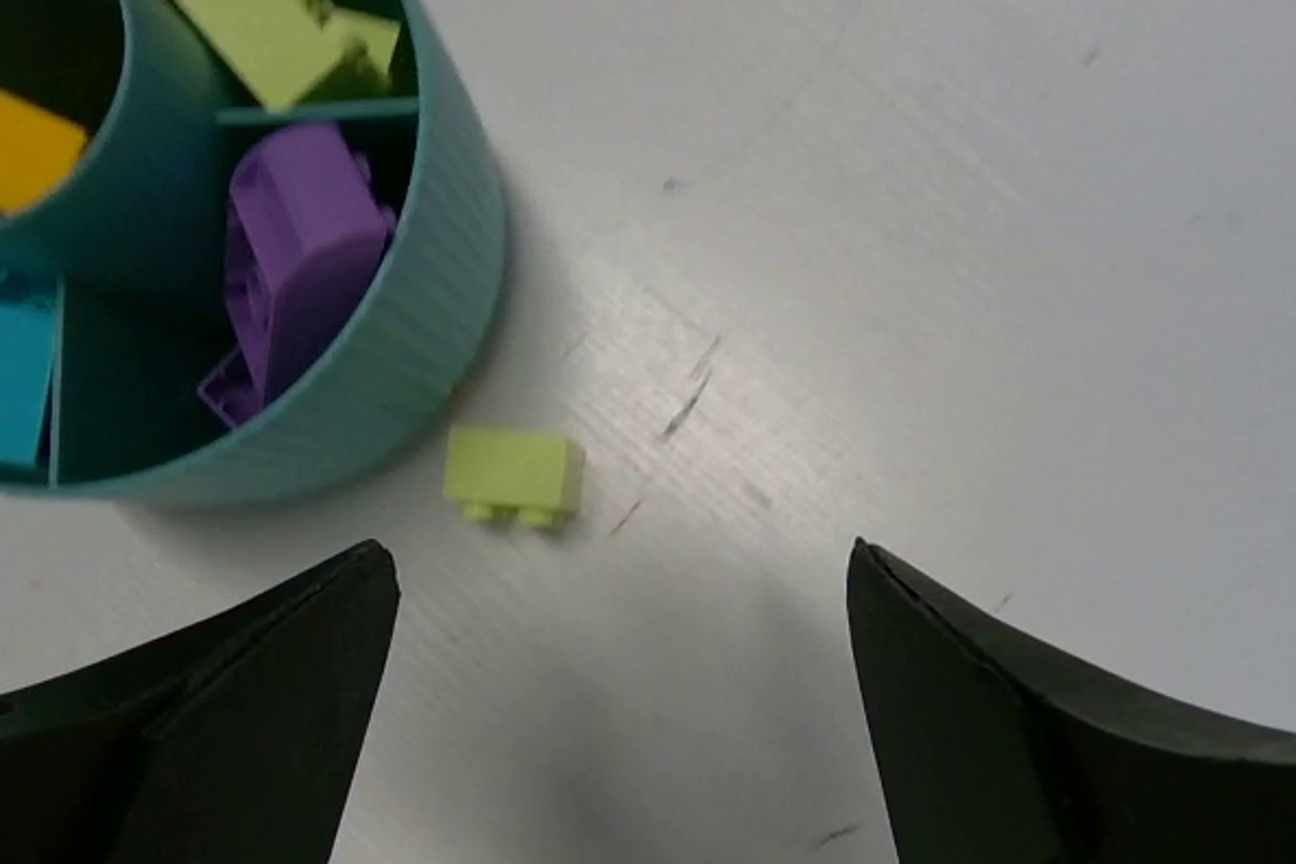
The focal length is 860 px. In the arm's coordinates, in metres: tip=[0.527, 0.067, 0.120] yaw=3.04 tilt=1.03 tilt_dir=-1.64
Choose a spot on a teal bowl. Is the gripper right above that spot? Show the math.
Teal bowl: at (134, 435)
Spot straight below the gripper: (649, 573)
Error right in the image ≈ -0.110 m
Error up in the image ≈ 0.028 m
Image right, in the arm's axes = (cos(yaw), sin(yaw)) = (cos(3.04), sin(3.04)) = (-0.995, 0.101)
Image up, in the arm's axes = (-sin(yaw), cos(yaw)) = (-0.101, -0.995)
Move = error right · image right + error up · image up = -0.110 · (-0.995, 0.101) + 0.028 · (-0.101, -0.995) = (0.107, -0.039) m
Goal = tip + move = (0.527, 0.067) + (0.107, -0.039) = (0.634, 0.028) m
Distance to move = √(0.107² + (-0.039)²) = 0.114 m
Lined up (within 0.02 m)? 0.114 ≥ 0.02, so no
